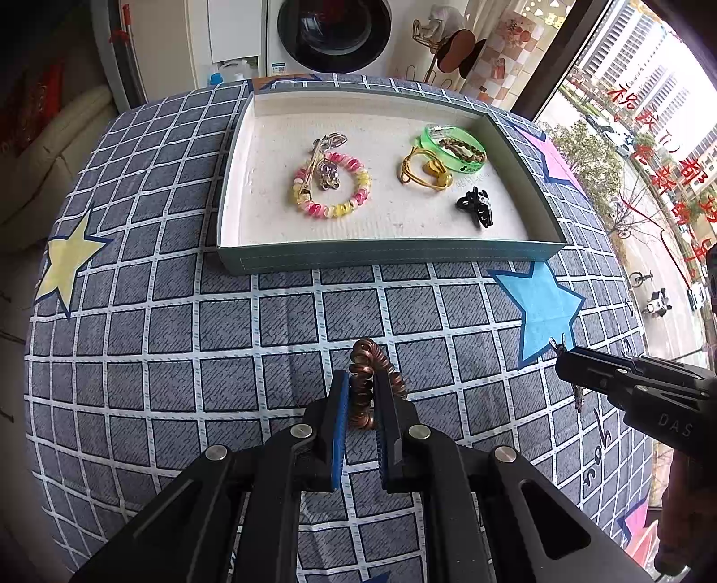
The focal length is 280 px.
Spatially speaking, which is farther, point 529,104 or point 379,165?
point 529,104

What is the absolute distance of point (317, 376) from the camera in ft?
0.536

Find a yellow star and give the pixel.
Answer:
[68, 265]

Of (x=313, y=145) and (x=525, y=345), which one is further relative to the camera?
(x=313, y=145)

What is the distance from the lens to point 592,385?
114 mm

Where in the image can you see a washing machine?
[334, 36]

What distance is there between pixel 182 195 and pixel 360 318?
0.191 m

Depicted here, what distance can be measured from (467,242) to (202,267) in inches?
7.41

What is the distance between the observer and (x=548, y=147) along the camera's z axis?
34.8cm

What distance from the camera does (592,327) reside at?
221mm

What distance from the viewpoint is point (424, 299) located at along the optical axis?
0.638 feet

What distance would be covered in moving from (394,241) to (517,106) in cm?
125.6

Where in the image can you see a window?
[650, 135]

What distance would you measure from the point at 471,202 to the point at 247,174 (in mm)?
198

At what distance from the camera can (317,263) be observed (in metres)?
0.179

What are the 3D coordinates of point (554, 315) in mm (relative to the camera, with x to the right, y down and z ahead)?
(180, 8, 214)

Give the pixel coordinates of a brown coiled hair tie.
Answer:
(373, 358)

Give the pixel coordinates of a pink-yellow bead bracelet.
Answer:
[345, 208]

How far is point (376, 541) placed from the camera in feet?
0.428

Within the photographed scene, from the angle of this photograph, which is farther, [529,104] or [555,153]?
[529,104]

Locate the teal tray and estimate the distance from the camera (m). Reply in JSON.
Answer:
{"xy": [384, 258], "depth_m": 0.187}

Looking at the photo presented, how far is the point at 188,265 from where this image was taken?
0.569 ft

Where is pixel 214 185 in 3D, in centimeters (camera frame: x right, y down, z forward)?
(-12.9, -10.6, 20.1)
